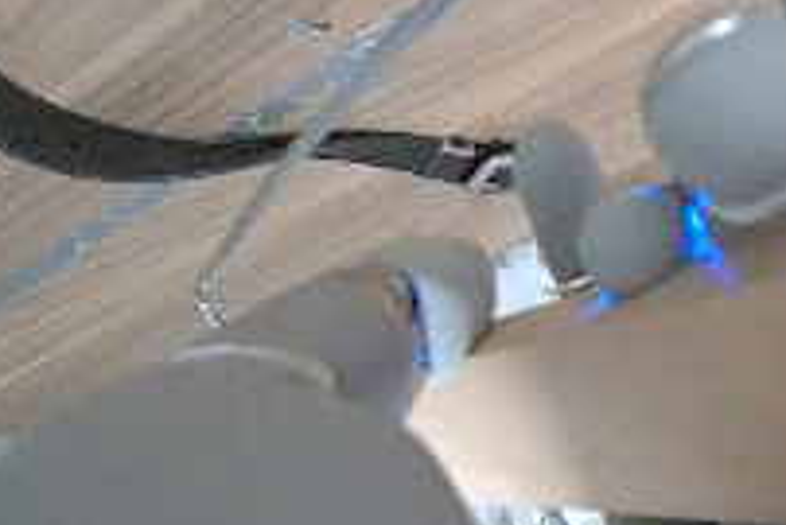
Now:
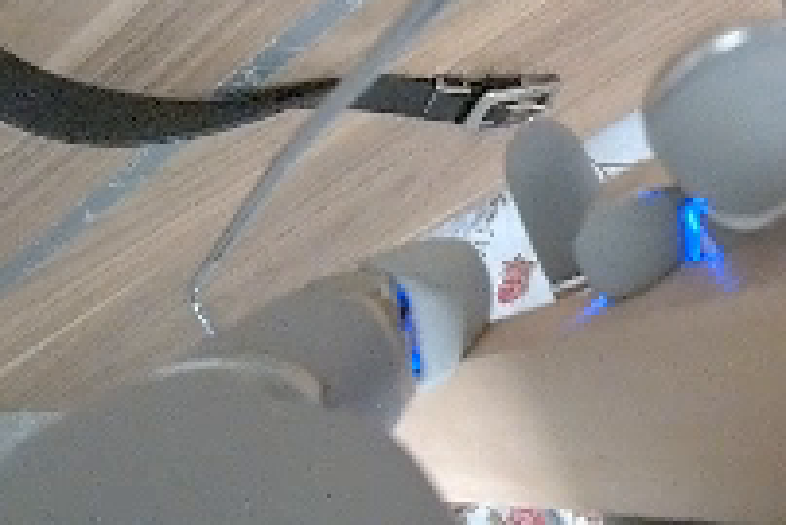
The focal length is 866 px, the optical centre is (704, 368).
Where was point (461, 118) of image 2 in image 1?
[464, 180]
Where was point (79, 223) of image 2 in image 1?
[70, 253]
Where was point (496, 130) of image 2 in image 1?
[499, 193]
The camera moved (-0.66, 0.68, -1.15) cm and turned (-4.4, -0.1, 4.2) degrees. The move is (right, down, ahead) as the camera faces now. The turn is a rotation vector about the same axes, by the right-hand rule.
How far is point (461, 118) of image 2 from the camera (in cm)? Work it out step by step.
Same point in image 1: (464, 180)
Lens distortion: small, but non-square pixels can throw off triangulation
Depth ≈ 59.1 cm
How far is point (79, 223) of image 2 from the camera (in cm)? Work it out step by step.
Same point in image 1: (70, 253)
Lens distortion: small, but non-square pixels can throw off triangulation
Depth ≈ 57.7 cm
